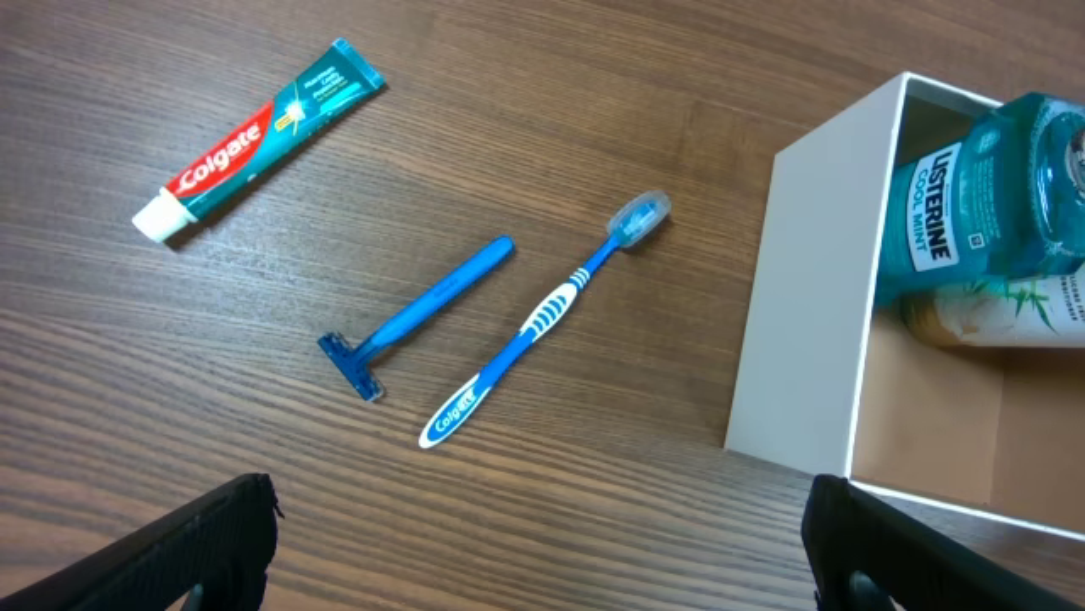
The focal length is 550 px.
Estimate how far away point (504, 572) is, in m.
0.290
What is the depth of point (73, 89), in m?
0.281
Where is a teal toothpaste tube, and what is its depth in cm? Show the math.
Location: (341, 78)
Edges: (153, 238), (363, 59)
Apparent size = sqrt((363 - 153)^2 + (238 - 59)^2) = 276 px
Physical size: about 14.1 cm
Depth = focal length * physical size / apparent size = 550 * 14.1 / 276 = 28.1 cm
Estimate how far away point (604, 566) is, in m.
0.298
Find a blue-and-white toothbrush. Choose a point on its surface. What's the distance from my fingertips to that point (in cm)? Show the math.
Where the fingertips would meet: pixel (537, 502), depth: about 9.5 cm
Blue-and-white toothbrush: pixel (646, 211), depth: about 30.4 cm
Ahead = object depth - fingertip depth = 30.4 - 9.5 = 20.9 cm
Right of the fingertips: about 5.8 cm
Down from the fingertips: about -8.7 cm
Straight-line distance = sqrt(ahead^2 + right^2 + down^2) = sqrt(20.9^2 + 5.8^2 + (-8.7)^2) = 23.4 cm
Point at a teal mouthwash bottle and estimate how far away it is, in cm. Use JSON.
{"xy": [985, 214], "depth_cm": 20.9}
